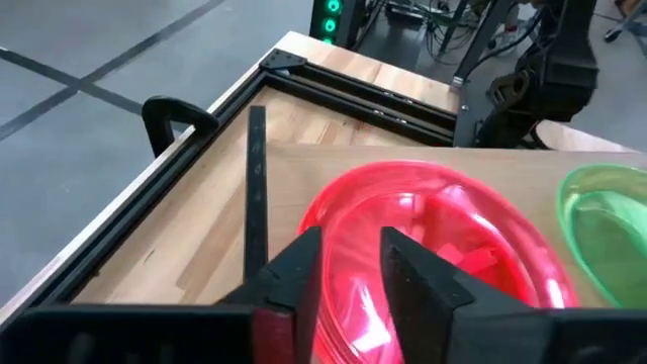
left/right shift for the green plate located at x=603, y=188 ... Right by 0.21 meters.
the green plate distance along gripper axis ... 0.14 meters.
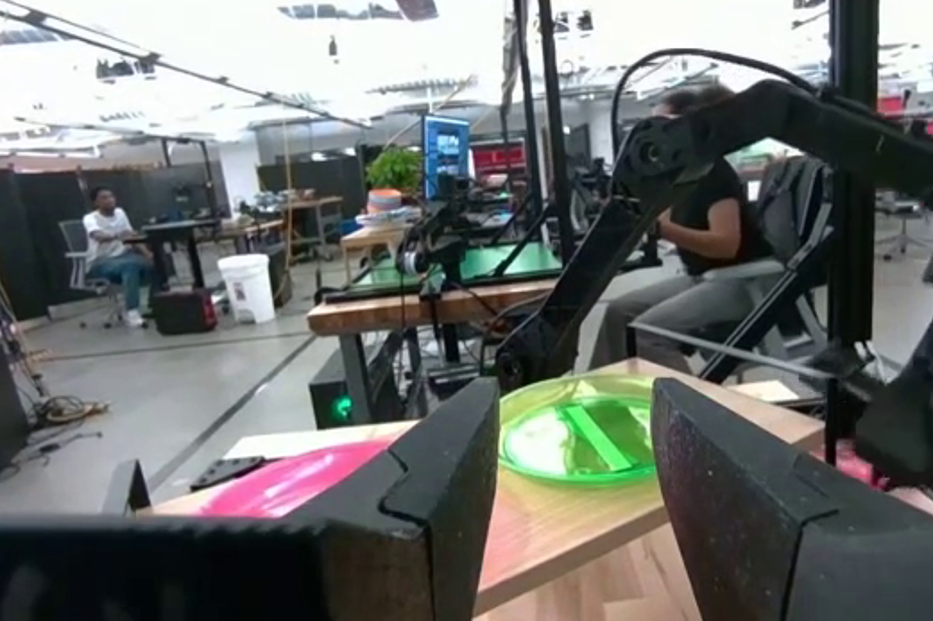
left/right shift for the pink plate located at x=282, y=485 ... Left by 0.15 meters.
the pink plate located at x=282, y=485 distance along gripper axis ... 0.18 meters.
